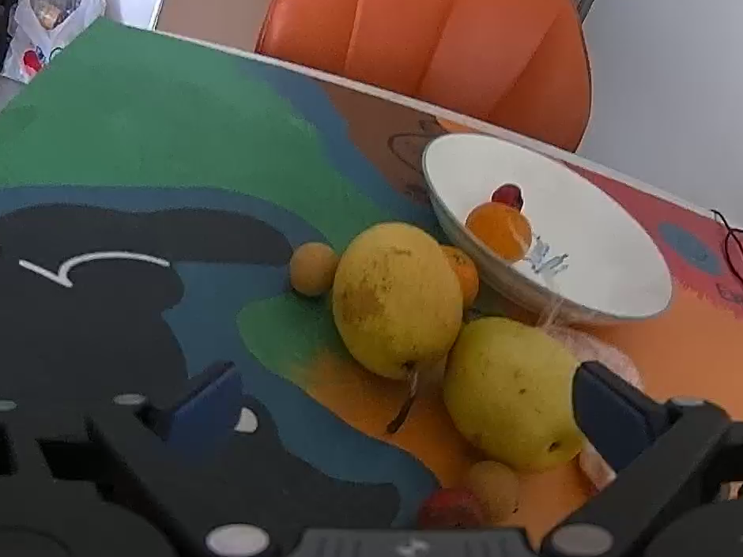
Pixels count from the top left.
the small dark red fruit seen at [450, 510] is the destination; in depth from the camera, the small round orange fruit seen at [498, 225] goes closer
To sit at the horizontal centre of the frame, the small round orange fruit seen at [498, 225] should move left.
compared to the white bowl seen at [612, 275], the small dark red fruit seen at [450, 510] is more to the left in this shot.
